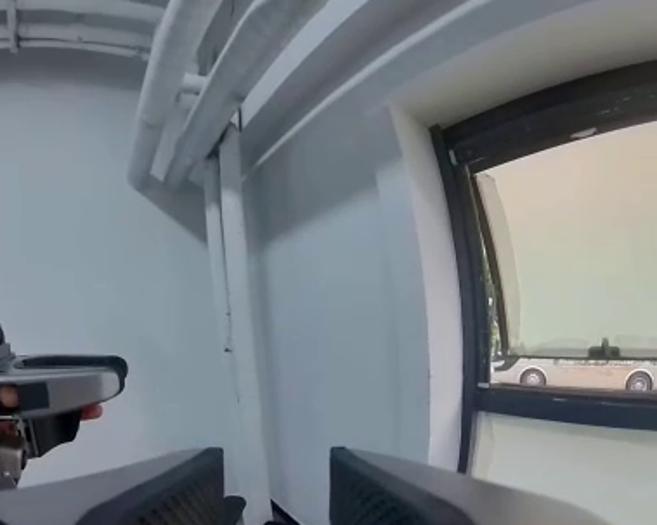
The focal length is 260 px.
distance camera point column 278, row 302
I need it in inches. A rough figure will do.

45 in or so.

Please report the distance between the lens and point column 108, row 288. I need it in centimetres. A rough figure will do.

Point column 108, row 288 sits about 98 cm away.

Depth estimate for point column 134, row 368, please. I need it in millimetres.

972 mm or so.

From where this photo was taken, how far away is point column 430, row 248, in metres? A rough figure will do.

Depth: 0.72 m.

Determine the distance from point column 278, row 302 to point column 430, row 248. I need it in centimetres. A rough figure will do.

About 68 cm, straight-line.

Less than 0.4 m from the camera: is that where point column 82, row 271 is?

No

